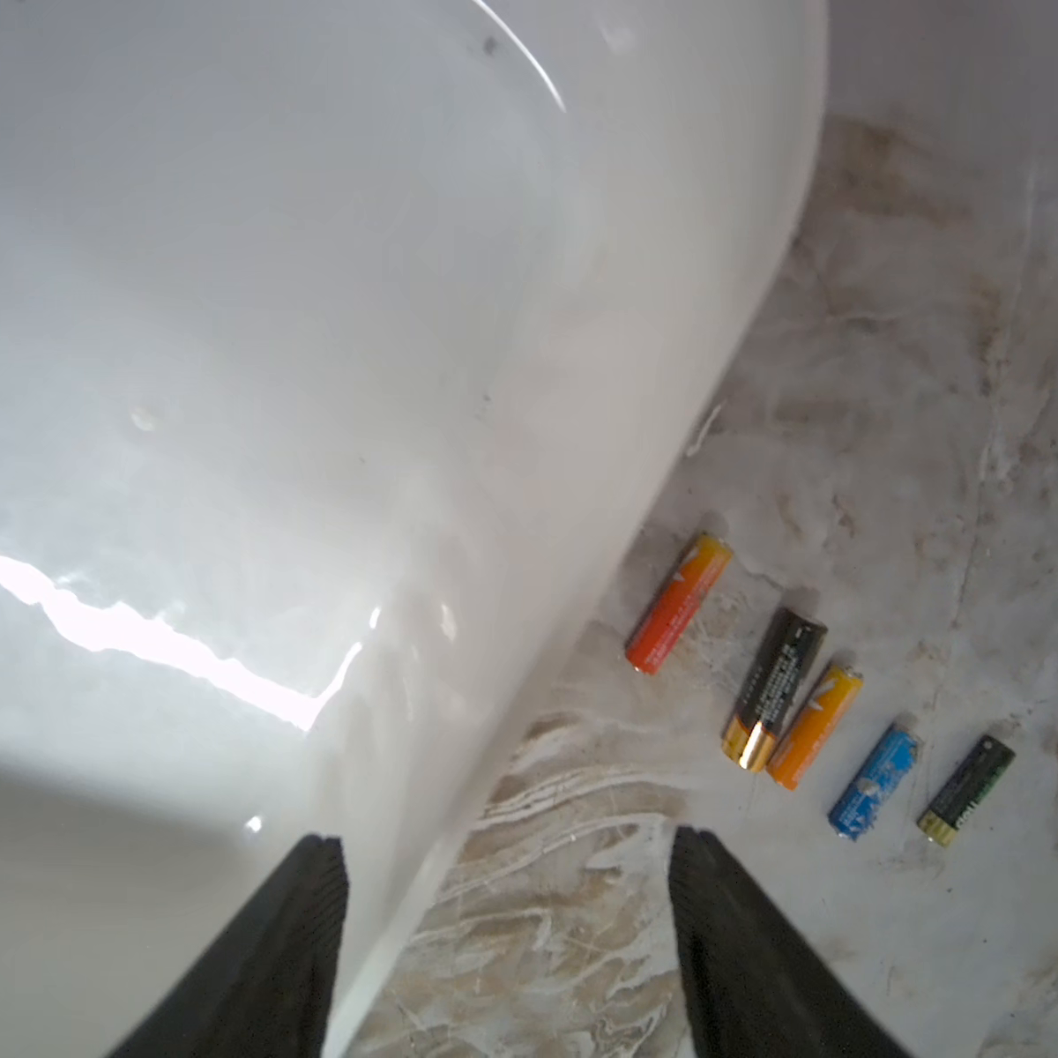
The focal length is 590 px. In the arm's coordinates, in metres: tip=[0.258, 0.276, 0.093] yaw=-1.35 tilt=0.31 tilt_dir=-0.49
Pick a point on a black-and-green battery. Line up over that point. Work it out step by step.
Black-and-green battery: pixel (990, 758)
Spot straight below the gripper: (460, 652)
Gap right in the image ≈ 0.199 m
Gap up in the image ≈ -0.058 m
Image right, in the arm's axes = (cos(yaw), sin(yaw)) = (cos(-1.35), sin(-1.35)) = (0.219, -0.976)
Image up, in the arm's axes = (-sin(yaw), cos(yaw)) = (0.976, 0.219)
Move = gap right · image right + gap up · image up = 0.199 · (0.219, -0.976) + (-0.058) · (0.976, 0.219) = (-0.013, -0.207) m
New position = tip + move = (0.258, 0.276) + (-0.013, -0.207) = (0.245, 0.069) m
Length of the move = √((-0.013)² + (-0.207)²) = 0.207 m
Lined up already (within 0.02 m)? 0.207 ≥ 0.02, so no
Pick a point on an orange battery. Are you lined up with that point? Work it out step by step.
Orange battery: pixel (702, 563)
Spot straight below the gripper: (460, 652)
Gap right in the image ≈ 0.070 m
Gap up in the image ≈ 0.022 m
Image right, in the arm's axes = (cos(yaw), sin(yaw)) = (cos(-1.35), sin(-1.35)) = (0.219, -0.976)
Image up, in the arm's axes = (-sin(yaw), cos(yaw)) = (0.976, 0.219)
Move = gap right · image right + gap up · image up = 0.070 · (0.219, -0.976) + 0.022 · (0.976, 0.219) = (0.037, -0.064) m
New position = tip + move = (0.258, 0.276) + (0.037, -0.064) = (0.295, 0.212) m
Length of the move = √(0.037² + (-0.064)²) = 0.074 m
Lined up (within 0.02 m)? 0.074 ≥ 0.02, so no
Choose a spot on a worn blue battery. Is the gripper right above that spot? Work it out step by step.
Worn blue battery: pixel (890, 762)
Spot straight below the gripper: (460, 652)
Gap right in the image ≈ 0.152 m
Gap up in the image ≈ -0.053 m
Image right, in the arm's axes = (cos(yaw), sin(yaw)) = (cos(-1.35), sin(-1.35)) = (0.219, -0.976)
Image up, in the arm's axes = (-sin(yaw), cos(yaw)) = (0.976, 0.219)
Move = gap right · image right + gap up · image up = 0.152 · (0.219, -0.976) + (-0.053) · (0.976, 0.219) = (-0.018, -0.160) m
New position = tip + move = (0.258, 0.276) + (-0.018, -0.160) = (0.240, 0.116) m
Length of the move = √((-0.018)² + (-0.160)²) = 0.161 m
Lined up (within 0.02 m)? 0.161 ≥ 0.02, so no
